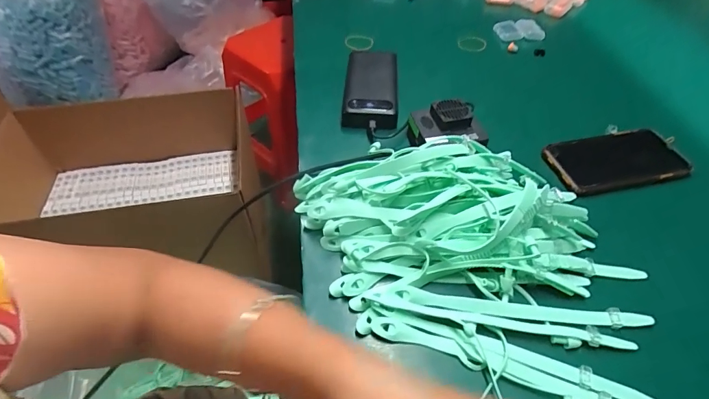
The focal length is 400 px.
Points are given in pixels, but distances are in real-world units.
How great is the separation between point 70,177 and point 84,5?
3.289ft

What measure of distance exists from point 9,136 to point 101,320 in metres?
1.060

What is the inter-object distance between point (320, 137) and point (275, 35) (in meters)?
0.763

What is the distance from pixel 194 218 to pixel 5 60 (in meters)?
1.414

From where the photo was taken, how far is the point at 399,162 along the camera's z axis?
0.404 metres

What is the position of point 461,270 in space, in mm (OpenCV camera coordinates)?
(99, 66, 372)

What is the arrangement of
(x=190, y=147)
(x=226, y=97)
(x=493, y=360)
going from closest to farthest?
(x=493, y=360) < (x=226, y=97) < (x=190, y=147)

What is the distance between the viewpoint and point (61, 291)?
0.235m

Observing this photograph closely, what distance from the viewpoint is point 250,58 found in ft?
4.000

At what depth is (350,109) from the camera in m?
0.509

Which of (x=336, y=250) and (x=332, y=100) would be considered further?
(x=332, y=100)

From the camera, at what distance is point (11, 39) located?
1.538 meters

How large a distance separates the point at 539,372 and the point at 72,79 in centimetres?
193.1

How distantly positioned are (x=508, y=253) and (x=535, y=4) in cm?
57.8

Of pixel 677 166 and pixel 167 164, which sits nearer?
pixel 677 166

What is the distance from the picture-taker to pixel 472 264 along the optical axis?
366 mm

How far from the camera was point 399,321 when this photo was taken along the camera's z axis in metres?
0.342

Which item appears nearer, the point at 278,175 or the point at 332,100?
the point at 332,100

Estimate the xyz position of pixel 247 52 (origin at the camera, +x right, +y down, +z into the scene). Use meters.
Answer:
(-0.322, -0.444, 1.207)

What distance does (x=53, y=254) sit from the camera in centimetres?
24.6

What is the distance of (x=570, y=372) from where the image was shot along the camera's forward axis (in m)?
0.320

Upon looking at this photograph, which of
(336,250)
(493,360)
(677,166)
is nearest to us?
(493,360)

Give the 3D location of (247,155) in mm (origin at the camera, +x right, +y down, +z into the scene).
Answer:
(-354, -144, 1320)
